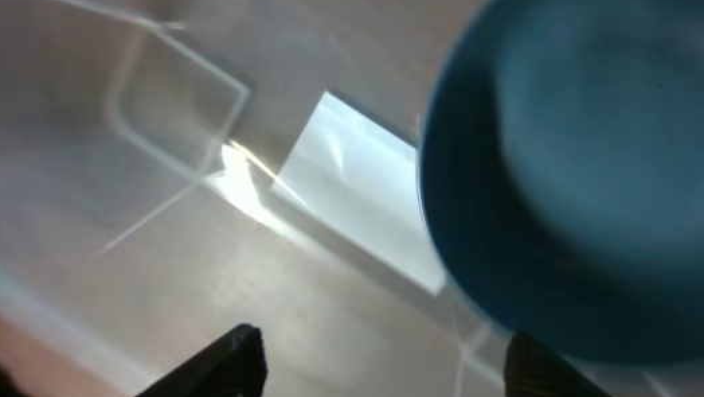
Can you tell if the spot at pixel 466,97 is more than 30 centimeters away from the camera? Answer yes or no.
no

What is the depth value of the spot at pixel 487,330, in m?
0.284 meters

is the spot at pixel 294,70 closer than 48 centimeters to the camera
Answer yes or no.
yes

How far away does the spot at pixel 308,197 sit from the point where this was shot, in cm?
28.4 centimeters

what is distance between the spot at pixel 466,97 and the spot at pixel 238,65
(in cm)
15.0 centimeters

